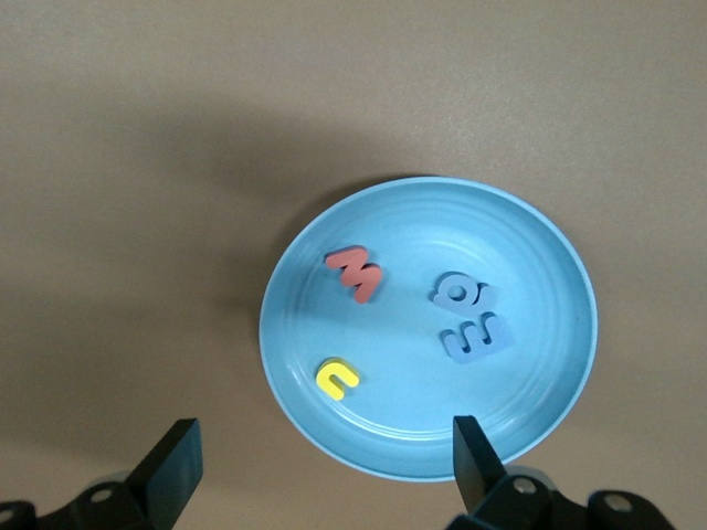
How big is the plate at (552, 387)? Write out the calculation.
Actual size ≈ 19.4 cm
Opposite edges: (260, 329), (597, 329)
Size in pixels = 597 - 260 = 337 px
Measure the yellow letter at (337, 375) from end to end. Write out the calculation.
Actual size ≈ 2.4 cm
Opposite edges: (325, 391), (348, 364)
Size in pixels = sqrt((348 - 325)^2 + (391 - 364)^2) = 35 px
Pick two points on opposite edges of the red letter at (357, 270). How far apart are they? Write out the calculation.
Actual size ≈ 3.2 cm
Opposite edges: (340, 250), (374, 291)
Size in pixels = sqrt((374 - 340)^2 + (291 - 250)^2) = 53 px
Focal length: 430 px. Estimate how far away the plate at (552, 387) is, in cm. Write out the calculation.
Depth = focal length * actual size / size in pixels = 430 * 19.4 / 337 = 24.8 cm
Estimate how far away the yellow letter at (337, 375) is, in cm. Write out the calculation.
Depth = focal length * actual size / size in pixels = 430 * 2.4 / 35 = 29.5 cm
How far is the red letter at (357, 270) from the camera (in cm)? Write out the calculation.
Depth = focal length * actual size / size in pixels = 430 * 3.2 / 53 = 26.0 cm
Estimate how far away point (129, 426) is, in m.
0.308
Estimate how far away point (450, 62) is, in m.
0.228
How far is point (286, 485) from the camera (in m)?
0.316
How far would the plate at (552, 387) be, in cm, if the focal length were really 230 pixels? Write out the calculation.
Depth = focal length * actual size / size in pixels = 230 * 19.4 / 337 = 13.2 cm
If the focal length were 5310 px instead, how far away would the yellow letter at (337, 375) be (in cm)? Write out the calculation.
Depth = focal length * actual size / size in pixels = 5310 * 2.4 / 35 = 364.1 cm
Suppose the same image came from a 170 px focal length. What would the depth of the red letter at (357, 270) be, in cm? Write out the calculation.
Depth = focal length * actual size / size in pixels = 170 * 3.2 / 53 = 10.3 cm
